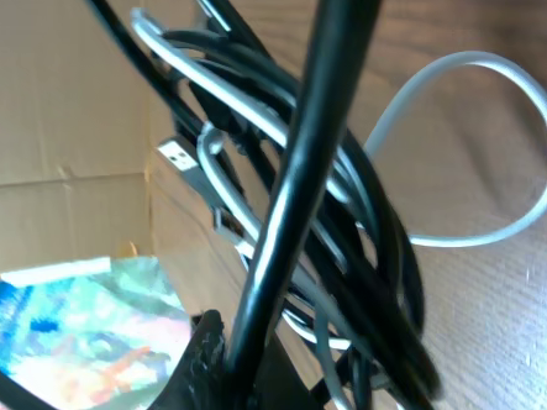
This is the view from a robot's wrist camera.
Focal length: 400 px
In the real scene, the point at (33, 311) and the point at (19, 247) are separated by 18.3 centimeters, point to point.
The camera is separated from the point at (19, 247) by 80.4 centimeters.
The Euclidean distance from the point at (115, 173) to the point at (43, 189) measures 15.1 centimeters.
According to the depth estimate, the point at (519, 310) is 20.0 centimeters from the camera.
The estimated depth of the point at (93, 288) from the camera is 93.8 centimeters.
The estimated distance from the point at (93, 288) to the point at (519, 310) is 93.6 centimeters.
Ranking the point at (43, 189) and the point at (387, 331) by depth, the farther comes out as the point at (43, 189).
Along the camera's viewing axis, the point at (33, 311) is 88.8 centimeters out.
